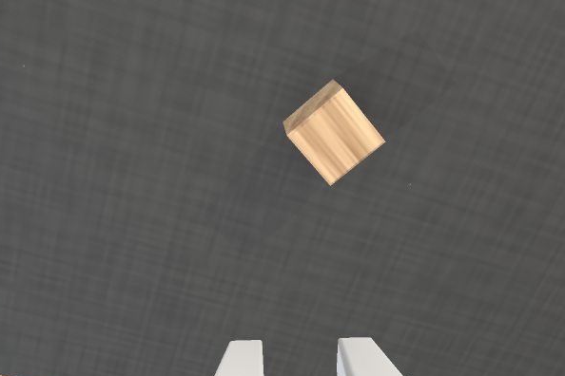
- Along the line the hand is pointing, how far ahead of the fingertips does point (81, 266) lie, in centimetres? Round it. Say it as you would aloud.
- fifteen centimetres
- What's the forward offset of the cube from the fingertips along the tool axis, in centimetres? Round it. Say it as you would aloud.
- twelve centimetres
- To center the gripper's aim on point (184, 63), which vertical direction in the camera picture?
- up
- How far left or right of the fingertips is point (184, 63), in centimetres? Round it. Say it as you would aloud.
- left four centimetres
- Tell me the sideways distance I'd have to cover to line up with point (414, 93). Answer in centimetres. Round it. Say it as you would aloud.
- right seven centimetres
- To center the gripper on the cube, go left or right?
- right
- Compute the lateral displacement of point (81, 266) from the center of the fingertips. Answer in centimetres. Round it. Say it as you would aloud.
- left ten centimetres
- In the wrist camera's image, what's the vertical gap between the cube and the gripper's pointing direction, in centimetres? Round it. Say it as you would aloud.
- up two centimetres
